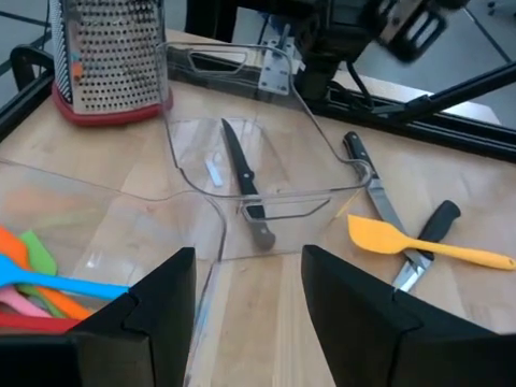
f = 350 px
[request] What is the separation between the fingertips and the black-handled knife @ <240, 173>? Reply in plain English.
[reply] It's 317 mm.
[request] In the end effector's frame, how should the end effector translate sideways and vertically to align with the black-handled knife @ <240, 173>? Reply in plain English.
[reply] Move 21 mm right and 62 mm down.
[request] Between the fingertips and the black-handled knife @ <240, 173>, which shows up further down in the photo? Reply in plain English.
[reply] In the photo, the fingertips appear further down.
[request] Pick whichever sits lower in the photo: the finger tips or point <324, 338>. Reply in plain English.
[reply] Point <324, 338> is lower in the photo.
